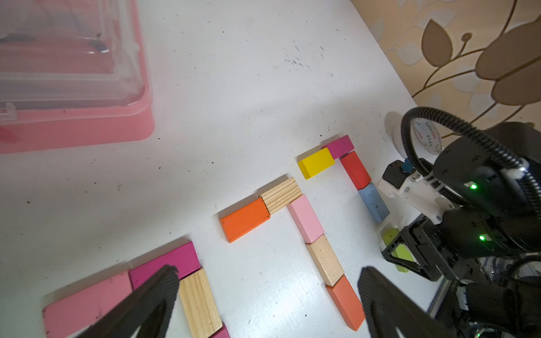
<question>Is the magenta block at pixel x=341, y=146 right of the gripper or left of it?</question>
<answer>right</answer>
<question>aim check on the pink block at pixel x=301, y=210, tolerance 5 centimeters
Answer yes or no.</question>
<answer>no</answer>
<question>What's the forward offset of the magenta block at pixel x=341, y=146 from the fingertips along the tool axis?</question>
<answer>~25.7 centimeters</answer>
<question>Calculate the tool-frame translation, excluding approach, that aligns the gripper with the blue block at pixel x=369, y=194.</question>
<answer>right by 17.5 centimeters and down by 10.0 centimeters</answer>
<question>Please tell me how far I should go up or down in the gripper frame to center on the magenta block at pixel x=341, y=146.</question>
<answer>down by 3.1 centimeters</answer>
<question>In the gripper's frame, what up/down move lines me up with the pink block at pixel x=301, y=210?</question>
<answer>down by 8.4 centimeters</answer>
